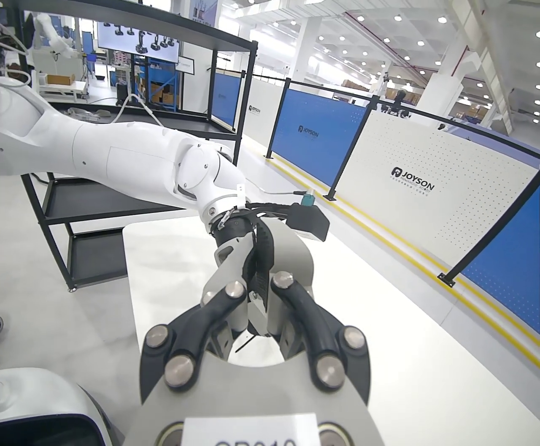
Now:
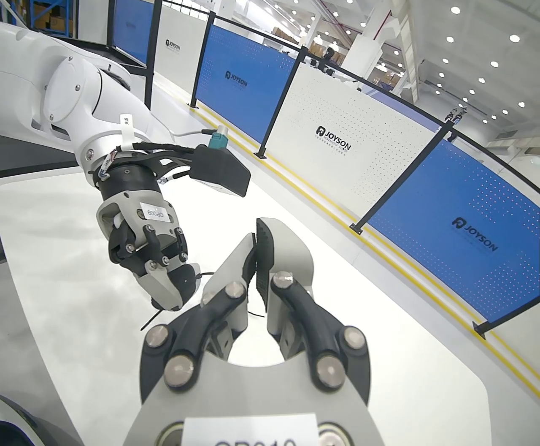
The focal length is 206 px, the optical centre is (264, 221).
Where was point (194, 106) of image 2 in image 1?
[269, 157]
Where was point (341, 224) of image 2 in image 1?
[426, 274]
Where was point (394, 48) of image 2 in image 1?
[477, 81]
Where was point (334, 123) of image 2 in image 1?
[412, 163]
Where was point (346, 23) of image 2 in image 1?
[419, 65]
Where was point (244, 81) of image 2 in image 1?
[315, 132]
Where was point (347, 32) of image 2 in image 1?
[421, 72]
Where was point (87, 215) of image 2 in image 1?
[188, 252]
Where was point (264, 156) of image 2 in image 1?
[333, 198]
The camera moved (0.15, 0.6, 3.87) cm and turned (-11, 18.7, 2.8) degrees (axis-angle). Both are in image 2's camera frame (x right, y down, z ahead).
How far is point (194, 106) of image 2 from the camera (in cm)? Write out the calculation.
In image 1: (269, 157)
Lens distortion: small
With the camera's turn undone = (269, 157) rotated by (11, -18.7, -2.8) degrees = (192, 107)
Shift in x = 192 − 194 = -2 px, too small to triangulate
Depth by eye ≈ 248.0 cm
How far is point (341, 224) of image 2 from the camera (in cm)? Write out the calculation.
In image 1: (426, 274)
Lens distortion: too large to triangulate
Depth by eye ≈ 199.8 cm
